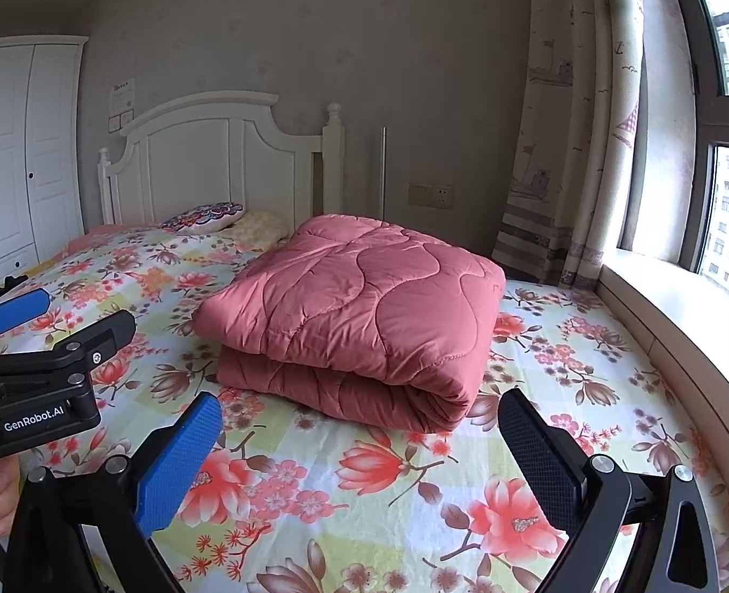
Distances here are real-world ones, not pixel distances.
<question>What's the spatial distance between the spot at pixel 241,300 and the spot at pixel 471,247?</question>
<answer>119.8 cm</answer>
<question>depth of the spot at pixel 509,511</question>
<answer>19.2 cm</answer>
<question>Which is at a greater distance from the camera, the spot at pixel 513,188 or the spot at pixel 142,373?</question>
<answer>the spot at pixel 513,188</answer>
